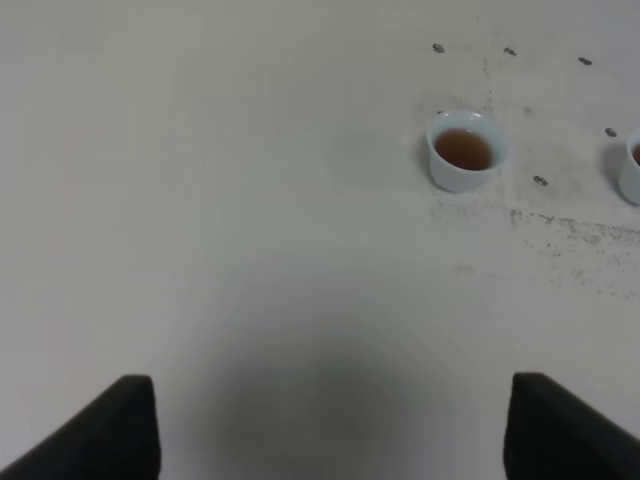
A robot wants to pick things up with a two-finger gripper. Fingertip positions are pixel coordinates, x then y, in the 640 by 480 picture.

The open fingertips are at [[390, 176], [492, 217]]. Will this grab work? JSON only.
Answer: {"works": false, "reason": "slips"}

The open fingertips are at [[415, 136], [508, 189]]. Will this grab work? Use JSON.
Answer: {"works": true}

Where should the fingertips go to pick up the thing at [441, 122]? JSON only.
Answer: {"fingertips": [[408, 144], [511, 184]]}

